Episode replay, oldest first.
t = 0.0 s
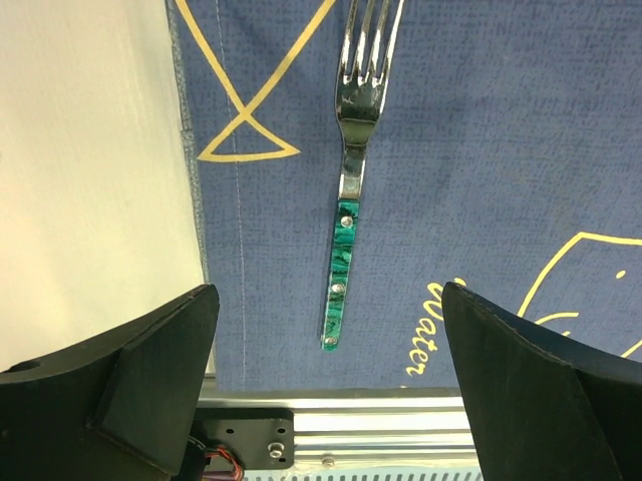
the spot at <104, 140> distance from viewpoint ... 19 cm
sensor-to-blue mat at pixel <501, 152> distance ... 20 cm
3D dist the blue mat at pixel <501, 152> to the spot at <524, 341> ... 14 cm
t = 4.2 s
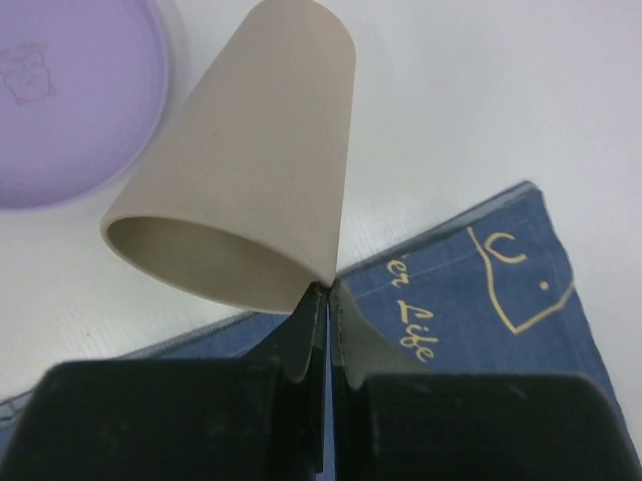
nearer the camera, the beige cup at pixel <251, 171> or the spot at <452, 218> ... the beige cup at pixel <251, 171>
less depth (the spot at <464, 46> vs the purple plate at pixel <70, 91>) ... the purple plate at pixel <70, 91>
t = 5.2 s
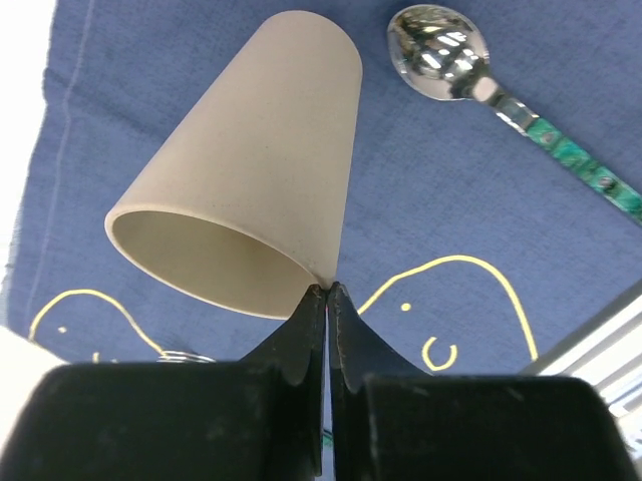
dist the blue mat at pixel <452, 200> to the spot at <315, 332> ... 19 cm
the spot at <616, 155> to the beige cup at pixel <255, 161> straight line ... 22 cm
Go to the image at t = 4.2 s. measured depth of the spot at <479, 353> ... 34 cm
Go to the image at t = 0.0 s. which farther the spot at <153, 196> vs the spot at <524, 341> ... the spot at <153, 196>
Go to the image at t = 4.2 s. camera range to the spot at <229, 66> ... 15 cm
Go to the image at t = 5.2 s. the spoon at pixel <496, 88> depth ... 22 cm
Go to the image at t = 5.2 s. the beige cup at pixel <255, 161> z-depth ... 13 cm
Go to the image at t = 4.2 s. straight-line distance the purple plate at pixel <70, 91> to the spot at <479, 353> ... 38 cm
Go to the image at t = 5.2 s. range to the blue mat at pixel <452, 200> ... 26 cm
